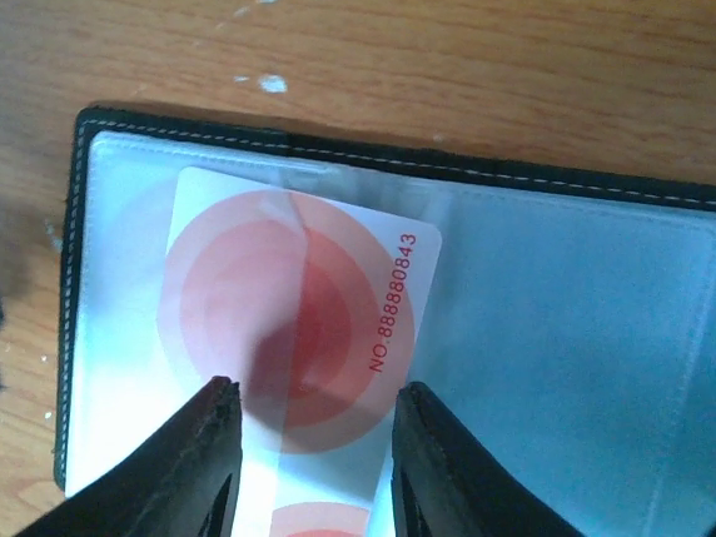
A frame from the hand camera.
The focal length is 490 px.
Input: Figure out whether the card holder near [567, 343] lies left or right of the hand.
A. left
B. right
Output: B
